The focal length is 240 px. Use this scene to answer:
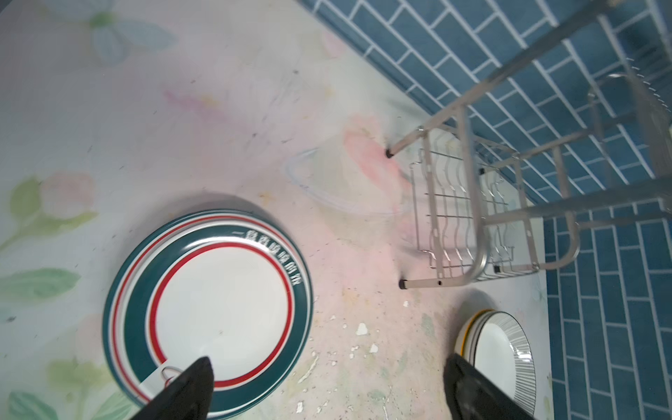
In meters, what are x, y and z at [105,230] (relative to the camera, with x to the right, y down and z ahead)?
(-0.220, 0.005, 0.232)

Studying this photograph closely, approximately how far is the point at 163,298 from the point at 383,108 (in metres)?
0.451

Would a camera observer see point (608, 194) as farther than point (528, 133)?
No

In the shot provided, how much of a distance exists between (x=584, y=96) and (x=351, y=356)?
0.633m

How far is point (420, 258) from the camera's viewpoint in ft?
1.443

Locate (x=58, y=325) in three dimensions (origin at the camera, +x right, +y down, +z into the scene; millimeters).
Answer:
(-238, 82, 207)

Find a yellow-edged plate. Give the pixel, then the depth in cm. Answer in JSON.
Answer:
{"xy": [462, 336], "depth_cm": 41.2}

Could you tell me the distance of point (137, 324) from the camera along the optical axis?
216 mm

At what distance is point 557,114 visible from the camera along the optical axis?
19.89 inches

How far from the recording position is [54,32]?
0.238 meters

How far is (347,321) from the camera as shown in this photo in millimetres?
345

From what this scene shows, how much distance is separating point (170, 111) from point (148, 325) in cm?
22.1

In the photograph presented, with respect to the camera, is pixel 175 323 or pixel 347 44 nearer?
pixel 175 323

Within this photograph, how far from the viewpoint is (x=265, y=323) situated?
287 millimetres

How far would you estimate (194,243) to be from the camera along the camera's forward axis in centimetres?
25.0

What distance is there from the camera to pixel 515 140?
58.5cm

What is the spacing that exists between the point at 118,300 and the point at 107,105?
19.2 centimetres

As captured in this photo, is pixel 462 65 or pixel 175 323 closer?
pixel 175 323
